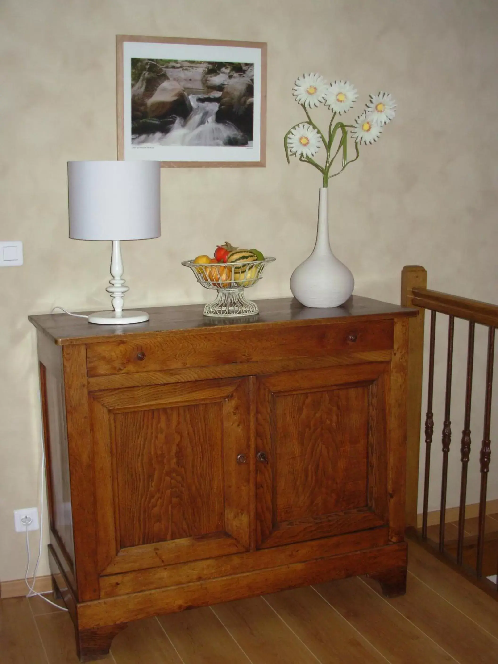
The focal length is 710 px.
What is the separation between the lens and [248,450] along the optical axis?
7.41 ft

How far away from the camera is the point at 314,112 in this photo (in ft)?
8.64

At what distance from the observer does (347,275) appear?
2.45m

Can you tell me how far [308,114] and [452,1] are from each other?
78cm

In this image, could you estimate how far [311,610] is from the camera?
2.43m

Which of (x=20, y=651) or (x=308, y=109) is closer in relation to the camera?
(x=20, y=651)

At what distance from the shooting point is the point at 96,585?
84.2 inches

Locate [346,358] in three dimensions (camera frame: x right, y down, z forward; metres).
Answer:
(0.32, 0.09, 2.34)

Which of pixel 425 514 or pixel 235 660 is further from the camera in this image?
pixel 425 514

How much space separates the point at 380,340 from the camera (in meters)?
2.37

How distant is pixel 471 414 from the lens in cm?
314

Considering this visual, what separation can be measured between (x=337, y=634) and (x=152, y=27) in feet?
6.83

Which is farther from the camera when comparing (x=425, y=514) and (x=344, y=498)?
(x=425, y=514)

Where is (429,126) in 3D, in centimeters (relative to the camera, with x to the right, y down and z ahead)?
(71, -81, 282)

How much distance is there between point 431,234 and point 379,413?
0.90 metres

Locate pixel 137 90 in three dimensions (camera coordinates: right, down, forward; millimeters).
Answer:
(-375, -810, 2389)

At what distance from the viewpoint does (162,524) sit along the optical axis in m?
2.20

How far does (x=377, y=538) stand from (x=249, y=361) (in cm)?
82

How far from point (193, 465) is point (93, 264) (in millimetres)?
792

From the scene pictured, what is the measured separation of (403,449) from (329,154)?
3.51 ft

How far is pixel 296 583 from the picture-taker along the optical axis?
238 cm
